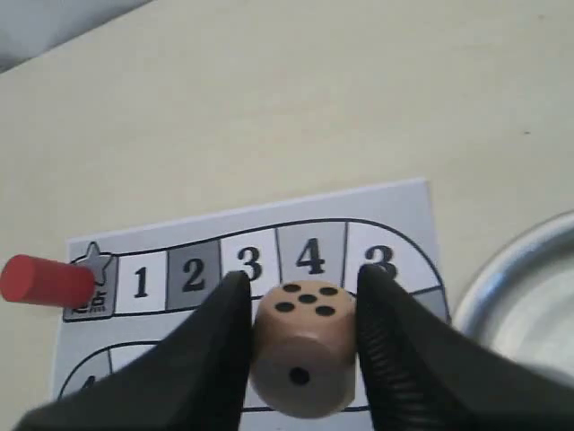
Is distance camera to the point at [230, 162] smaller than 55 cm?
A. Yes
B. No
A
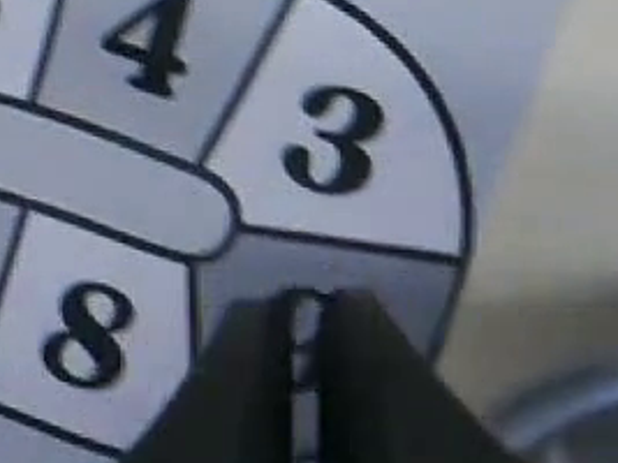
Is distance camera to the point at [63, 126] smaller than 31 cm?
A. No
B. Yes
B
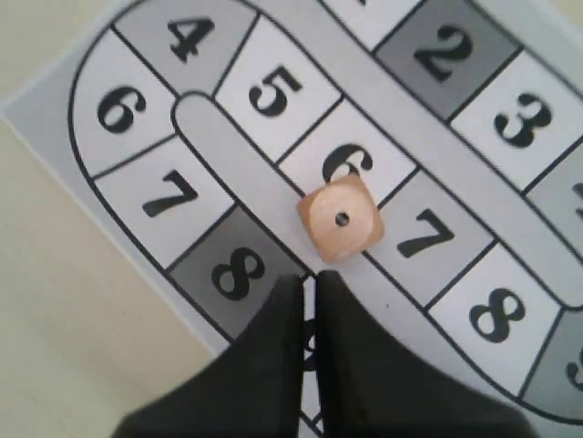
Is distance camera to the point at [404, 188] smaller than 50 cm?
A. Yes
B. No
A
